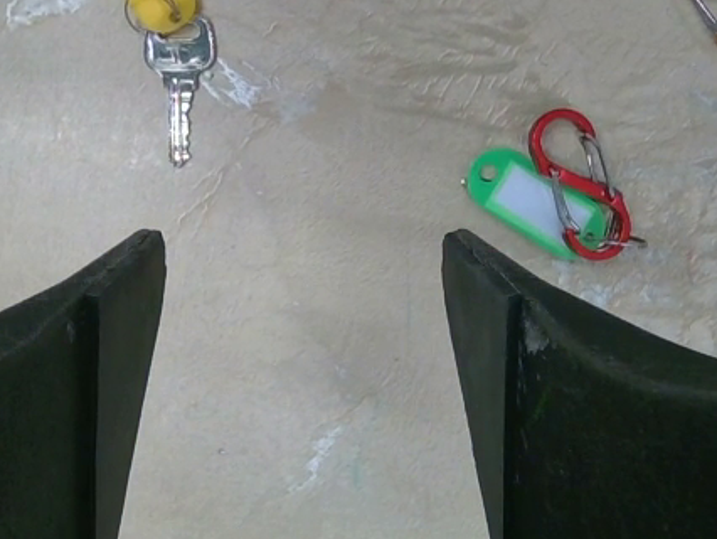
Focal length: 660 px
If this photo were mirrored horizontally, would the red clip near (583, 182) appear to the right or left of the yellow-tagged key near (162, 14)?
left
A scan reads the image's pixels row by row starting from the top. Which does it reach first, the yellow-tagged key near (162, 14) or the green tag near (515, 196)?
the yellow-tagged key
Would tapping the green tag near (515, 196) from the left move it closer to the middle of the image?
no
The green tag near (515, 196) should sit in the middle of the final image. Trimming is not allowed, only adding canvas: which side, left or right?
right
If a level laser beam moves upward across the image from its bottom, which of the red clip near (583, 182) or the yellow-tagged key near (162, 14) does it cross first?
the red clip
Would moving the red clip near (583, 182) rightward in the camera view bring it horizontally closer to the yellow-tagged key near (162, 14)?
no
